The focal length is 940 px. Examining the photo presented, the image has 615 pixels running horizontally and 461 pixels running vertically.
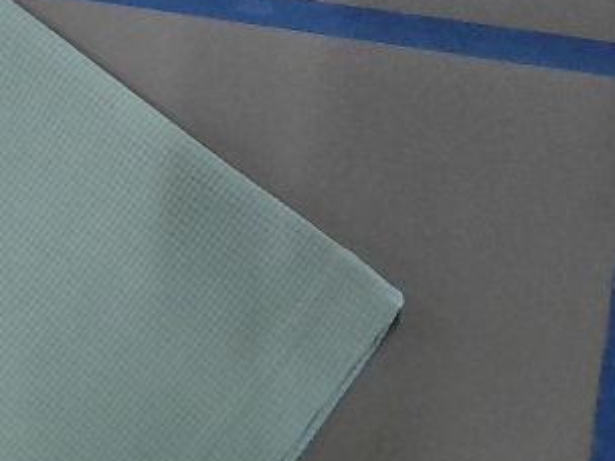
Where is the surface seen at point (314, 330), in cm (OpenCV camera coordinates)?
(0.2, 2.9, 27.2)

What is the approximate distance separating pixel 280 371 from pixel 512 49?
0.380 feet

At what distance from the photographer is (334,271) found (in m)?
0.271

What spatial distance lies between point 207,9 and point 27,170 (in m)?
0.073

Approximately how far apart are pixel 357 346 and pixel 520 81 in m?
0.091

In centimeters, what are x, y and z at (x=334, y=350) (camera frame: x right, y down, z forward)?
(0.8, 3.5, 27.1)

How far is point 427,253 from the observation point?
27.2cm

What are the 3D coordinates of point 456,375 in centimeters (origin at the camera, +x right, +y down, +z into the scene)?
(4.3, 4.2, 27.0)

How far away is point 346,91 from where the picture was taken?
0.905 feet

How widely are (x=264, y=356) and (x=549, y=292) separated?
8.4 cm

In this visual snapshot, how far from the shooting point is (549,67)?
10.66 inches

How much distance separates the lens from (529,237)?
0.270 meters

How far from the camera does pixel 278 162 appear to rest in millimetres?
277

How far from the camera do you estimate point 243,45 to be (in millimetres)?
279

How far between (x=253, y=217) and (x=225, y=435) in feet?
0.210

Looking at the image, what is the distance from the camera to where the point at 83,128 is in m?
0.280

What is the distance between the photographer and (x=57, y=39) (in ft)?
0.919

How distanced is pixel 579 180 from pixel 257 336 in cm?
10.4
